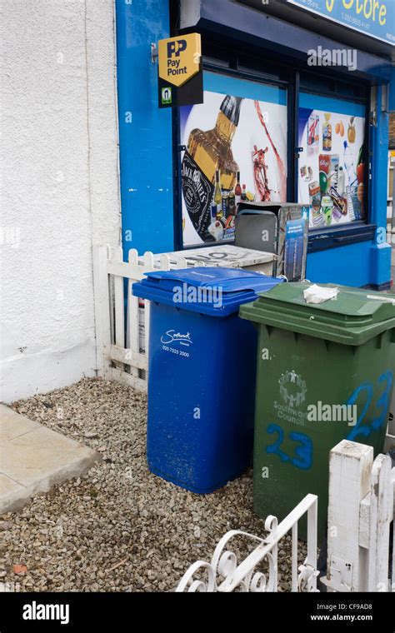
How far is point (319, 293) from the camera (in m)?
2.99
